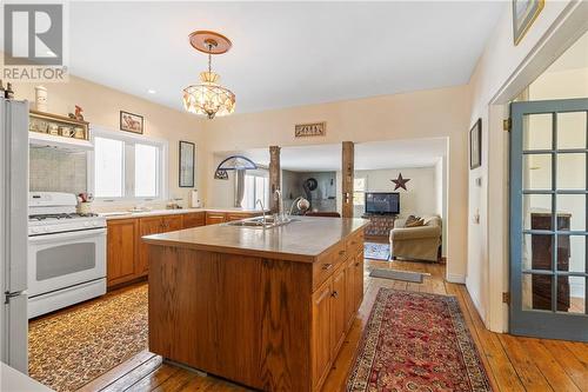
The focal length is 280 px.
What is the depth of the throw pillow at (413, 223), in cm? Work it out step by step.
Opposite edges: (405, 223), (424, 221)
Actual size ≈ 38.2 cm
Apparent size = sqrt((424 - 405)^2 + (223 - 221)^2) = 19 px
Distance from the camera = focal length * actual size / apparent size = 280 * 38.2 / 19 = 562.9 cm
